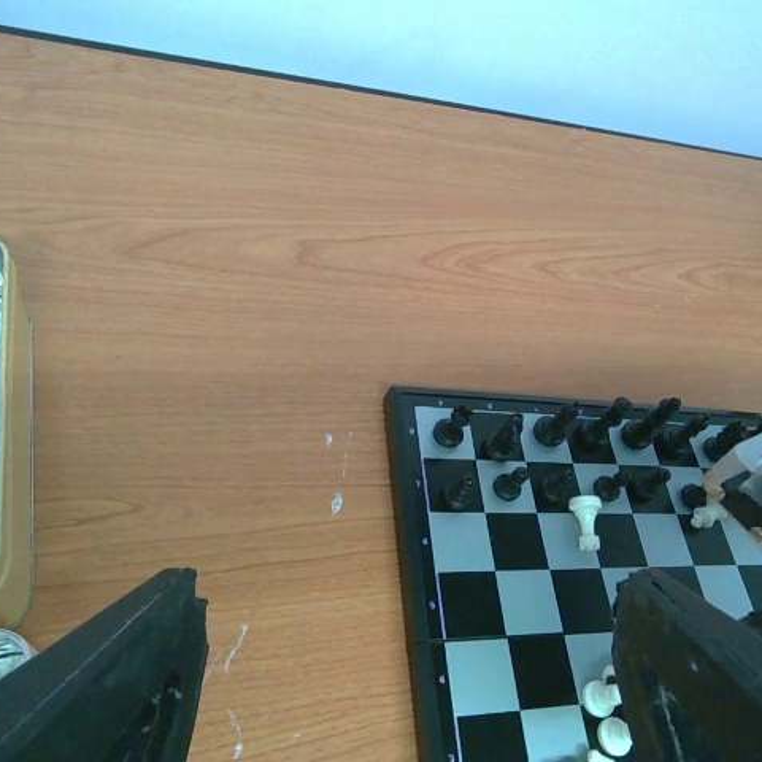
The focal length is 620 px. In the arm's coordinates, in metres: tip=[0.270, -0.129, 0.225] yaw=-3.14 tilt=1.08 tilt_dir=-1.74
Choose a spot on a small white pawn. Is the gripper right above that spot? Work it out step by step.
Small white pawn: at (586, 507)
Where the gripper would land: (259, 744)
Offset right in the picture: about 0.159 m
Offset up in the picture: about 0.116 m
Picture right, in the arm's axes = (cos(yaw), sin(yaw)) = (cos(-3.14), sin(-3.14)) = (-1.000, -0.002)
Picture up, in the arm's axes = (-sin(yaw), cos(yaw)) = (0.002, -1.000)
Move = offset right * picture right + offset up * picture up = 0.159 * (-1.000, -0.002) + 0.116 * (0.002, -1.000) = (-0.159, -0.116) m
New position = tip + move = (0.270, -0.129) + (-0.159, -0.116) = (0.111, -0.245) m
Distance to move = sqrt((-0.159)^2 + (-0.116)^2) = 0.197 m
Lined up (within 0.02 m)? 0.197 >= 0.02, so no
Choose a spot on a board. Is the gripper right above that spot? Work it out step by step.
Board: at (508, 607)
Where the gripper would land: (259, 744)
Offset right in the picture: about 0.114 m
Offset up in the picture: about 0.063 m
Picture right, in the arm's axes = (cos(yaw), sin(yaw)) = (cos(-3.14), sin(-3.14)) = (-1.000, -0.002)
Picture up, in the arm's axes = (-sin(yaw), cos(yaw)) = (0.002, -1.000)
Move = offset right * picture right + offset up * picture up = 0.114 * (-1.000, -0.002) + 0.063 * (0.002, -1.000) = (-0.114, -0.063) m
New position = tip + move = (0.270, -0.129) + (-0.114, -0.063) = (0.156, -0.192) m
Distance to move = sqrt((-0.114)^2 + (-0.063)^2) = 0.130 m
Lined up (within 0.02 m)? 0.130 >= 0.02, so no
